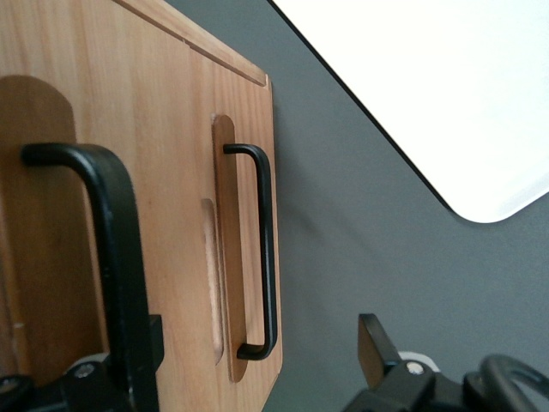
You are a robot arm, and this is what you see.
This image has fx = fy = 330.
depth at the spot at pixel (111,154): 10 cm.
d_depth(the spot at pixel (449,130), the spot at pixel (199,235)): 10 cm.
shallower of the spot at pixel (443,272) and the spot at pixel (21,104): The spot at pixel (21,104).
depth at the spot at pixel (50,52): 11 cm.
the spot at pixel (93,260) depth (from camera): 13 cm.
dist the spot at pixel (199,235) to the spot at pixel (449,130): 25 cm.
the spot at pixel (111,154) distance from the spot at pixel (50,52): 5 cm.
